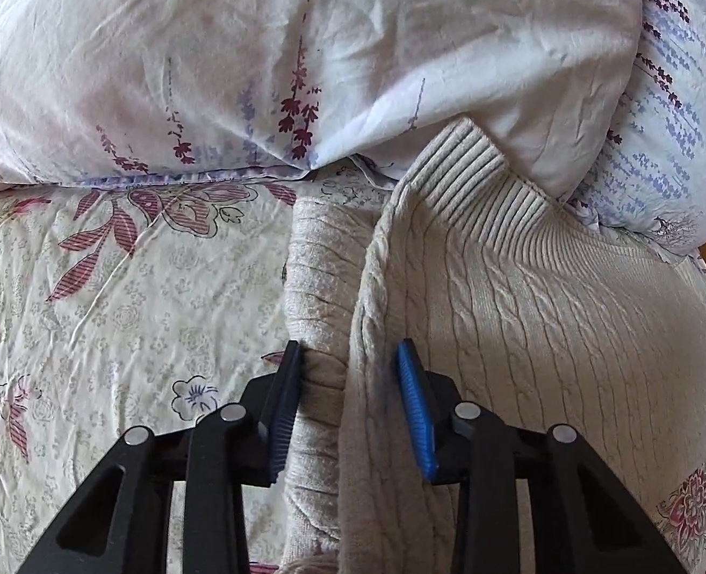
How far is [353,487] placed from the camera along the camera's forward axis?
86 mm

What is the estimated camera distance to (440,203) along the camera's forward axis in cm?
16.7

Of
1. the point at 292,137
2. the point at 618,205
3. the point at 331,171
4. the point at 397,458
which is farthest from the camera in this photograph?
the point at 618,205

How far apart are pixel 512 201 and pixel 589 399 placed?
12.2 cm

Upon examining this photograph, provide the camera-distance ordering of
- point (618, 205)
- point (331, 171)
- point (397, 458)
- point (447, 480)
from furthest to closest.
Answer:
point (618, 205) > point (331, 171) > point (397, 458) > point (447, 480)

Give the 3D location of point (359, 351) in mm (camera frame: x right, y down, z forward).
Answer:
(2, 22, 112)

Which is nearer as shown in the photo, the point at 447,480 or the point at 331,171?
the point at 447,480

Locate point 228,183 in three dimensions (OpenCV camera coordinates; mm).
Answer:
(-73, -60, 176)

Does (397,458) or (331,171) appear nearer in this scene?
(397,458)

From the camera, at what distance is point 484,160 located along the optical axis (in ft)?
0.505

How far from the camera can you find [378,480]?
0.088 metres

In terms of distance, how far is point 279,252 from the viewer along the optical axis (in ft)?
0.527

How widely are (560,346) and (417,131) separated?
0.134 m

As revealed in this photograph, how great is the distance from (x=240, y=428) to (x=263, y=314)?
7.5cm

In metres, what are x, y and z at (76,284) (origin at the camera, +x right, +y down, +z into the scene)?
(-0.139, 0.001, 0.123)

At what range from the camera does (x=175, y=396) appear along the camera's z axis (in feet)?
0.365

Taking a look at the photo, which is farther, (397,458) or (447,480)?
(397,458)

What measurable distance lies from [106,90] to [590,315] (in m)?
0.286

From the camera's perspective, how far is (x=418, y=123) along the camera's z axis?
14.1 centimetres

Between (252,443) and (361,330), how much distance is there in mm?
60

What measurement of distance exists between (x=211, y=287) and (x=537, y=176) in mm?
198

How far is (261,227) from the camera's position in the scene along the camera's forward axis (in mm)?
166

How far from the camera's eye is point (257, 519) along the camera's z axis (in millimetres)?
92
